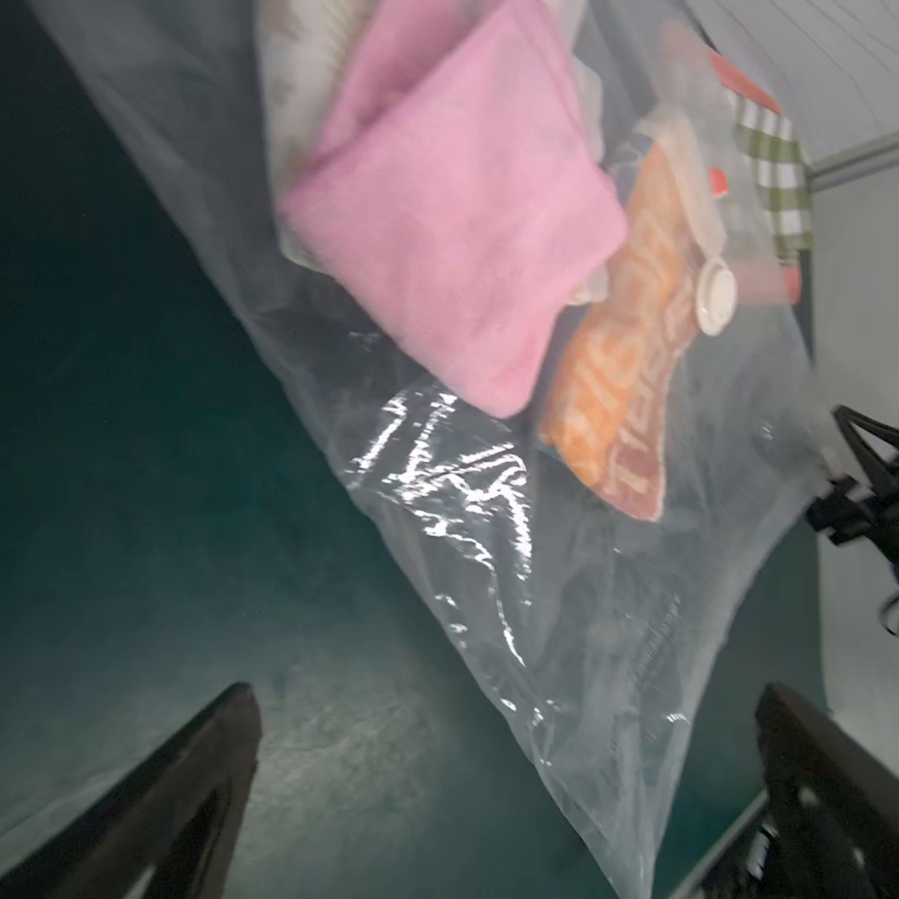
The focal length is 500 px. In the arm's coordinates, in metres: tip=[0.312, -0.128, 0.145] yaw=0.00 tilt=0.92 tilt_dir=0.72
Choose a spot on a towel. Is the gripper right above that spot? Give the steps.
Towel: pixel (451, 204)
Where the gripper would land: (259, 606)
Gap right in the picture ≈ 0.026 m
Gap up in the picture ≈ 0.125 m
Picture right, in the arm's axes = (cos(yaw), sin(yaw)) = (cos(0.00), sin(0.00)) = (1.000, 0.000)
Picture up, in the arm's axes = (-sin(yaw), cos(yaw)) = (0.000, 1.000)
Move = gap right × picture right + gap up × picture up = 0.026 × (1.000, 0.000) + 0.125 × (0.000, 1.000) = (0.026, 0.125) m
New position = tip + move = (0.312, -0.128) + (0.026, 0.125) = (0.338, -0.003) m
Distance to move = √(0.026² + 0.125²) = 0.128 m
Lined up (within 0.02 m)? 0.128 ≥ 0.02, so no
